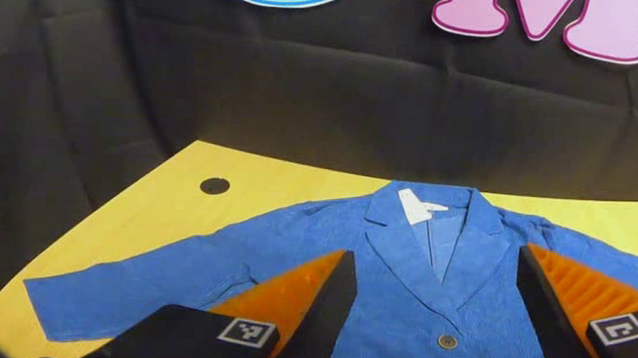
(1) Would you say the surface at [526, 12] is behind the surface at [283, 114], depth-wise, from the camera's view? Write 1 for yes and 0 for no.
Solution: 0
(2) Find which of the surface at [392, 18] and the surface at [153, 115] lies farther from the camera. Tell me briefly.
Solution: The surface at [153, 115] is deeper.
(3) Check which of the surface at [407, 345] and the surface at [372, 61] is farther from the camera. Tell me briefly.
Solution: The farther one is the surface at [372, 61].
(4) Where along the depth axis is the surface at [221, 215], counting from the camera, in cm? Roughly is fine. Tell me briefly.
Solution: That's 58 cm.
